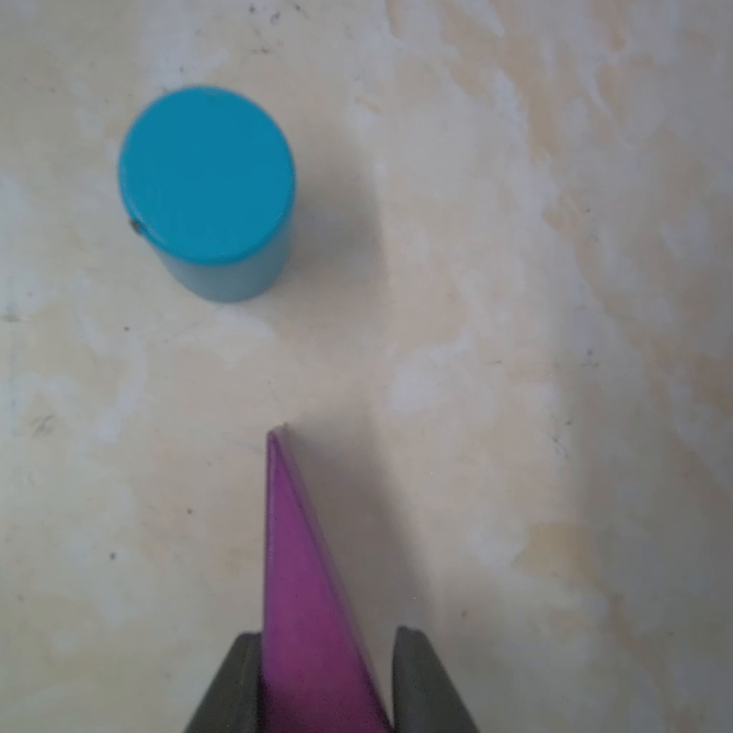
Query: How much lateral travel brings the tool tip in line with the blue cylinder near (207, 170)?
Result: 0.9 in left
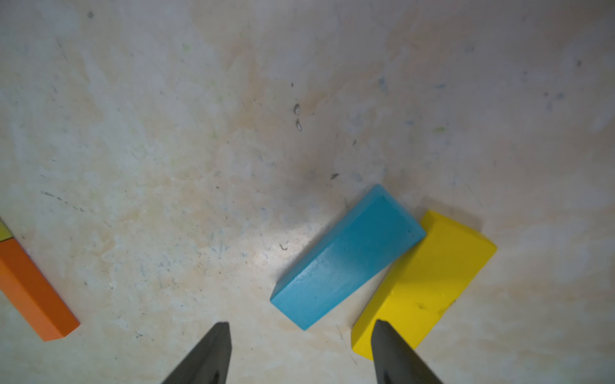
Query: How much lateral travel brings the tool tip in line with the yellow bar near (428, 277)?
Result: 2.4 in right
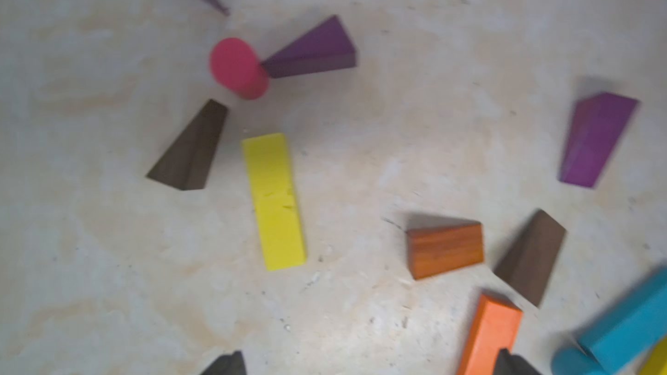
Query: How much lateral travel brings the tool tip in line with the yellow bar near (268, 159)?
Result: 2.5 in left
